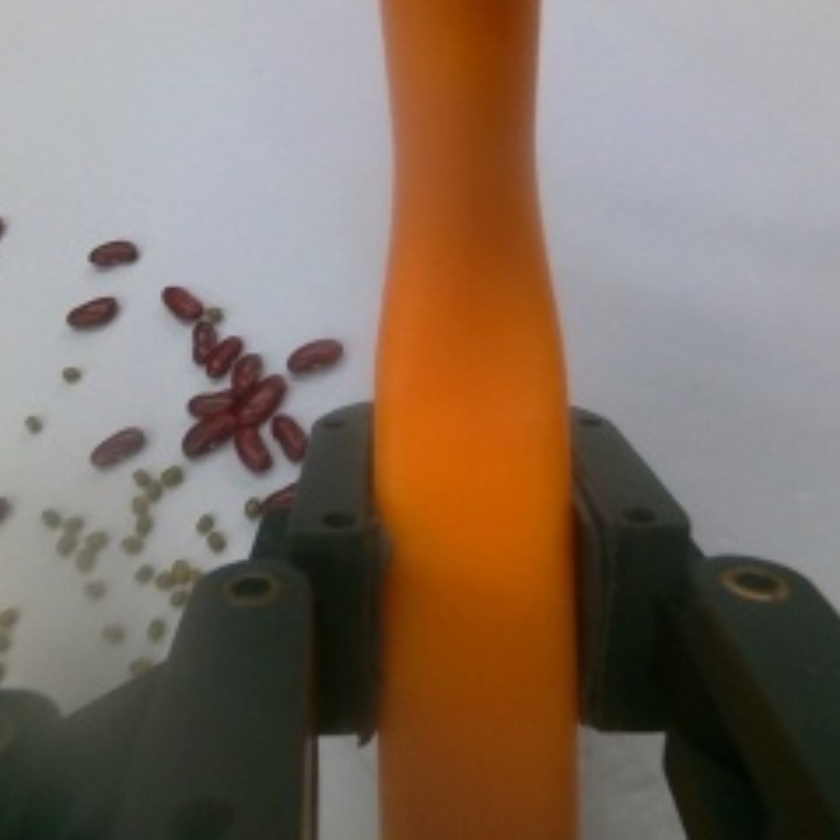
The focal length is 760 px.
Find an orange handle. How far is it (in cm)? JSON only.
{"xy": [477, 719], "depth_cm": 7.7}
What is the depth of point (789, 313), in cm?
19.7
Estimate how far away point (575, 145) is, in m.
0.238
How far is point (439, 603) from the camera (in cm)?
8.0
